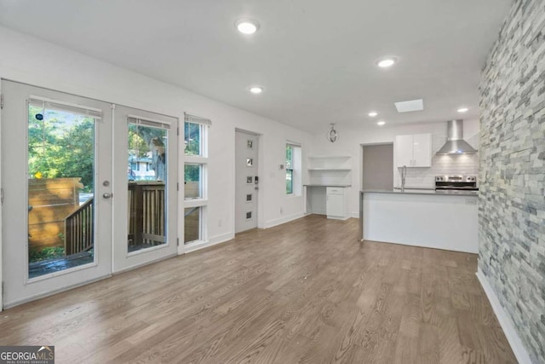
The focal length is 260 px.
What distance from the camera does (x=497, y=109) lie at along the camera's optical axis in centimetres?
240

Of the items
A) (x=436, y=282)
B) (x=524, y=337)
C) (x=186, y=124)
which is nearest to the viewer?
(x=524, y=337)

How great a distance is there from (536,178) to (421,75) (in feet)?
7.35

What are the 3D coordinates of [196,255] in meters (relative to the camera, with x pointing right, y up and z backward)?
(-1.14, -1.09, -3.94)

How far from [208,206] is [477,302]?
3641mm

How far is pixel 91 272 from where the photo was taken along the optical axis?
2.93m

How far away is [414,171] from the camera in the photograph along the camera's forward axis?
259 inches

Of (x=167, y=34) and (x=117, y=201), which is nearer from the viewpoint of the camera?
(x=167, y=34)

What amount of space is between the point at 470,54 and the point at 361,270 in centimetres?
269

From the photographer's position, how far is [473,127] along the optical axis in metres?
5.93

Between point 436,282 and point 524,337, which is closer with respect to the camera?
point 524,337

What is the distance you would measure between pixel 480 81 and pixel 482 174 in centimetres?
124

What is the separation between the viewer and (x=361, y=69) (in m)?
3.19

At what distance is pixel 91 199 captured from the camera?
294 cm

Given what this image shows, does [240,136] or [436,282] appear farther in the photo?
[240,136]

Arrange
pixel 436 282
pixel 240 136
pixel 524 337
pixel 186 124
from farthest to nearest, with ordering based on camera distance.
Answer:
pixel 240 136 > pixel 186 124 > pixel 436 282 > pixel 524 337

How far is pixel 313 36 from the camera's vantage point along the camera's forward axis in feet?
8.02

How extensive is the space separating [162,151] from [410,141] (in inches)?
220

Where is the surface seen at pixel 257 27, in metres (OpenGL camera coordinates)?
(-0.13, 1.34, -2.29)

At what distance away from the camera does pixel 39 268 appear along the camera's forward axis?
259 cm

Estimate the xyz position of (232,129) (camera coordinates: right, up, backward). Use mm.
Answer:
(-736, 981, -4910)

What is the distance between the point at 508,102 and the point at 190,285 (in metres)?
3.35

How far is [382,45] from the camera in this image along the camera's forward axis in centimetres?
261
